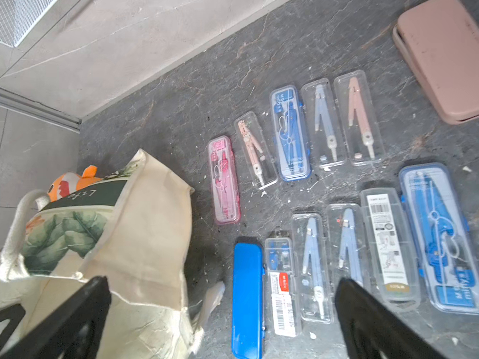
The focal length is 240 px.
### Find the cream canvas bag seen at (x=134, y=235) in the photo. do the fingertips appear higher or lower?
lower

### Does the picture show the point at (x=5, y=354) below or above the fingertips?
below

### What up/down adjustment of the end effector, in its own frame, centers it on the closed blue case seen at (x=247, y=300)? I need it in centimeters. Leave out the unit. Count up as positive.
-28.0

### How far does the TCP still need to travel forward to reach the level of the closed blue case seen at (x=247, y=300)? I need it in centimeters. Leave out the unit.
18.1

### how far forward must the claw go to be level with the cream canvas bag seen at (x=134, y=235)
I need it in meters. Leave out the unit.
0.173

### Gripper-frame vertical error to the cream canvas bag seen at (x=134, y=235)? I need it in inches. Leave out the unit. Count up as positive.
-5.6

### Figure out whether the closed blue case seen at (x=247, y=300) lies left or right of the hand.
right

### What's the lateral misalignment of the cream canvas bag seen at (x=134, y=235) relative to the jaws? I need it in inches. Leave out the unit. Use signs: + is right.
-5.0

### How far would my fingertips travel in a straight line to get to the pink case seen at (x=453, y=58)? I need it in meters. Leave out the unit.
0.409

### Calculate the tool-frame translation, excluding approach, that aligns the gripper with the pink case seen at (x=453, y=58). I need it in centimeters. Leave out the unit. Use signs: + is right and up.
(29.7, 5.1)

